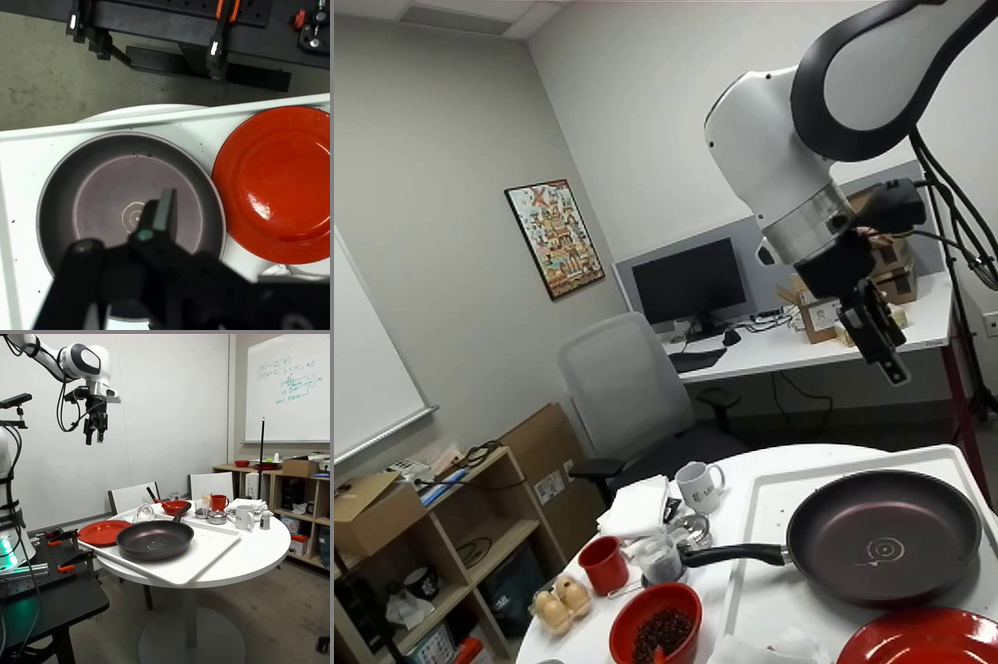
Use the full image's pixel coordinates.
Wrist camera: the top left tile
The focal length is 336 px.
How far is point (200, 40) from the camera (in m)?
0.478
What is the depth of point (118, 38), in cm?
125.7
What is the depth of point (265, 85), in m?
1.218
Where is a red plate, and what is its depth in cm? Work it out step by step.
Location: (291, 181)
Endpoints: (274, 108), (319, 260)
Size in the image = √((319 - 274)² + (260 - 108)²) = 159 px
Physical size ≈ 25.3 cm
Distance from the camera = focal length × physical size / size in the image = 336 × 25.3 / 159 = 53.5 cm
